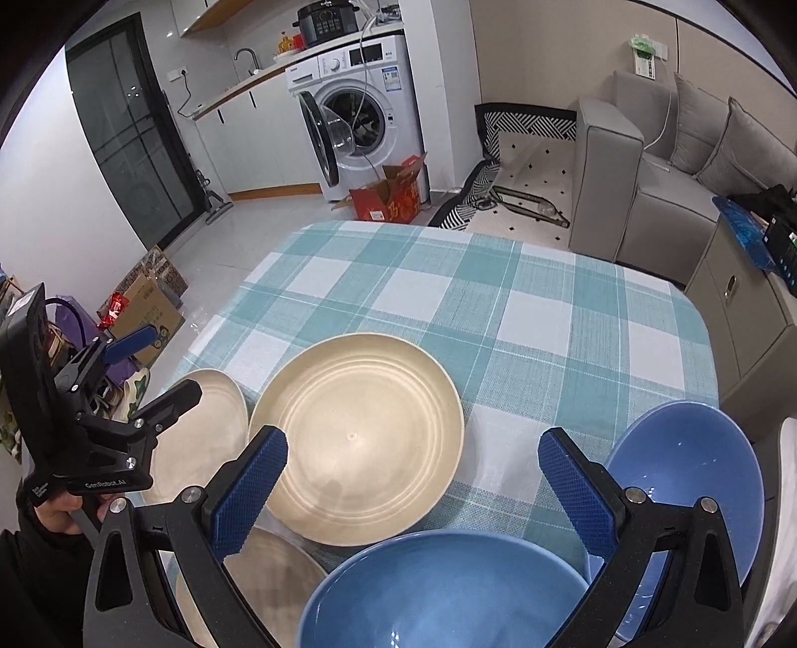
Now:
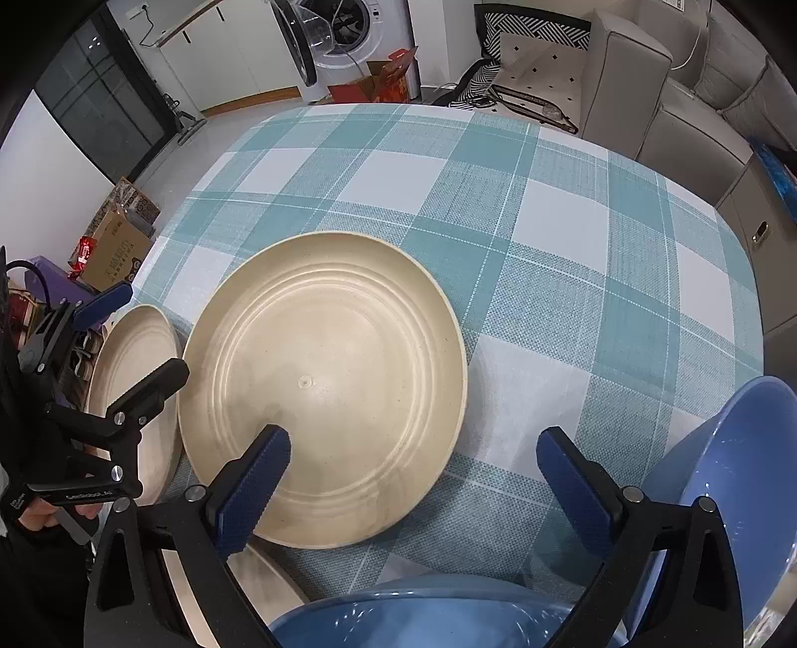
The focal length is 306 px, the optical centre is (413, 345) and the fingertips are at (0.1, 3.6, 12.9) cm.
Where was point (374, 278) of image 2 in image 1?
[401, 367]
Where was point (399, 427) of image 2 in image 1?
[417, 466]
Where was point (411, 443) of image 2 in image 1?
[425, 476]
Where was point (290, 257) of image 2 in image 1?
[339, 350]
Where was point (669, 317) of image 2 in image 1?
[620, 380]
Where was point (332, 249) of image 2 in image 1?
[370, 346]
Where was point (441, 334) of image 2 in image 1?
[447, 404]
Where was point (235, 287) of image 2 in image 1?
[296, 368]
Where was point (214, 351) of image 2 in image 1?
[277, 413]
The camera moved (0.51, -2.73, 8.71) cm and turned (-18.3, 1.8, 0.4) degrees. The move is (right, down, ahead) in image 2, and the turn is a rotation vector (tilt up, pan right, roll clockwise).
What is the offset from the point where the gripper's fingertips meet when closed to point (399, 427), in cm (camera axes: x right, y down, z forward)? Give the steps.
Same point in image 1: (417, 466)
Lens distortion: too large to triangulate
Depth by eye ≈ 16.6 cm
Right of the camera ≈ -0.8 cm
Down from the camera ≈ 4.6 cm
From the fingertips = (right, down, depth) - fingertips = (-0.8, 4.6, 16.6) - (0.1, 3.6, 12.9) = (-0.9, 1.0, 3.7) cm
Between the fingers? no
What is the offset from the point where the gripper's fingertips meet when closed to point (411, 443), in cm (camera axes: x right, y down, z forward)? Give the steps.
Same point in image 1: (425, 476)
Lens distortion: too large to triangulate
Depth by eye ≈ 15.8 cm
Right of the camera = (x - centre x) × depth / focal length = (411 - 413) × 15.8 / 306 = -0.1 cm
Down from the camera = (y - centre y) × depth / focal length = (443 - 345) × 15.8 / 306 = 5.1 cm
From the fingertips = (right, down, depth) - fingertips = (-0.1, 5.1, 15.8) - (0.1, 3.6, 12.9) = (-0.2, 1.5, 2.9) cm
Between the fingers? no
